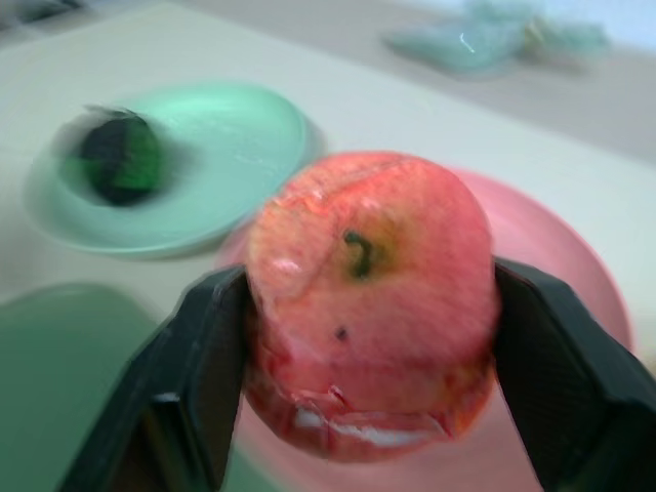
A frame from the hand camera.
Input: In this image, is the apple at (372, 317) narrower than 100mm? Answer yes or no.
Output: Yes.
Input: Could you tell me how long the apple at (372, 317) is in the real world, in mm? Digits only.
Output: 70
Input: Range to the apple at (372, 317), in mm? Digits only.
Output: 75
